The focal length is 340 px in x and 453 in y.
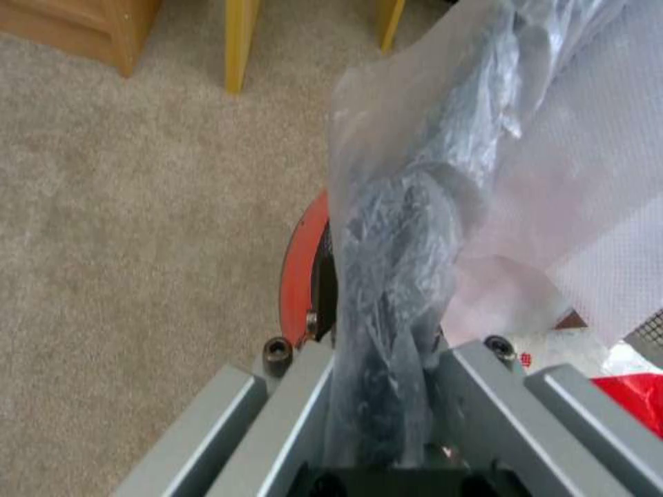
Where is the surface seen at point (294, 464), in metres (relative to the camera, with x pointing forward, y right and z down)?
(0.070, -0.007, 0.034)

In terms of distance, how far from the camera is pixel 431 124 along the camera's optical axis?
0.277 ft

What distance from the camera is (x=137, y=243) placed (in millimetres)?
443

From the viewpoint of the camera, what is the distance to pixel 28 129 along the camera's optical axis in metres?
0.464

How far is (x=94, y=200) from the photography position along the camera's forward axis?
0.450m

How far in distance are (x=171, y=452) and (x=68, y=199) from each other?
1.622ft

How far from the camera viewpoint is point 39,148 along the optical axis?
0.459 meters

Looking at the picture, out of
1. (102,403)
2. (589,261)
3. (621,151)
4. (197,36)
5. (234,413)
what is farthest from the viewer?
(197,36)

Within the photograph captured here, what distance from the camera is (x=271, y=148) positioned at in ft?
1.834

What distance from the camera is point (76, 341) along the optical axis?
38.1cm

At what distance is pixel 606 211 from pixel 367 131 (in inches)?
4.10

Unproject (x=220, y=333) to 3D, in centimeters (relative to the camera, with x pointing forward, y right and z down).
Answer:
(42.6, -13.7, 8.2)

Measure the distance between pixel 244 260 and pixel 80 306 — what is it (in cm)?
19.4

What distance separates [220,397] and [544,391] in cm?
7.5

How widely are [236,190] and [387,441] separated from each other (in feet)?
1.529

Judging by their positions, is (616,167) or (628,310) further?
(628,310)

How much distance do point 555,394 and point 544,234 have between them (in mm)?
80

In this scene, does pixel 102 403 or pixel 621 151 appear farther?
pixel 102 403

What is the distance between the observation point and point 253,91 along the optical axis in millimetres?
599

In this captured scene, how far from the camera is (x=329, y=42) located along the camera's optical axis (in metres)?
0.693

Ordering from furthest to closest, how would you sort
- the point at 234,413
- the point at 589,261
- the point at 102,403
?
the point at 102,403
the point at 589,261
the point at 234,413

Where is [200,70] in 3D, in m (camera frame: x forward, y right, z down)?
(0.589, -0.225, -0.229)

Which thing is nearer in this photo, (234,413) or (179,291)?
(234,413)
